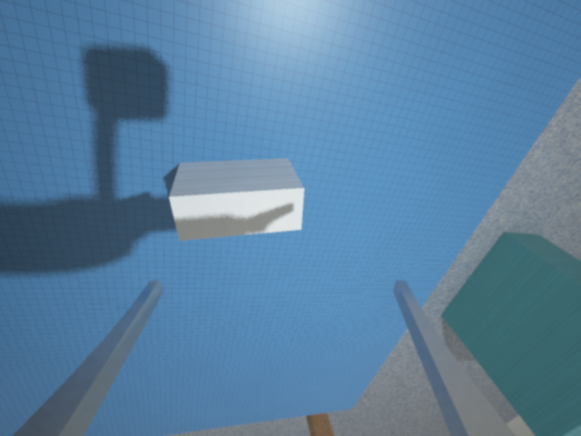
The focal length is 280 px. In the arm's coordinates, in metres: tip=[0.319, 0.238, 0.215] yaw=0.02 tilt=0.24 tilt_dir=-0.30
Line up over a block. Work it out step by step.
Block: pixel (236, 198)
Spot straight below the gripper: (248, 155)
Error right in the image: about -0.015 m
Error up in the image: about -0.009 m
Image right, in the arm's axes = (cos(yaw), sin(yaw)) = (cos(0.02), sin(0.02)) = (1.000, 0.020)
Image up, in the arm's axes = (-sin(yaw), cos(yaw)) = (-0.020, 1.000)
Move = error right * image right + error up * image up = -0.015 * (1.000, 0.020) + (-0.009) * (-0.020, 1.000) = (-0.015, -0.009) m
New position = tip + move = (0.319, 0.238) + (-0.015, -0.009) = (0.304, 0.229) m
Distance to move = sqrt((-0.015)^2 + (-0.009)^2) = 0.017 m
Lined up before the move (within 0.02 m)? 0.017 < 0.02, so yes
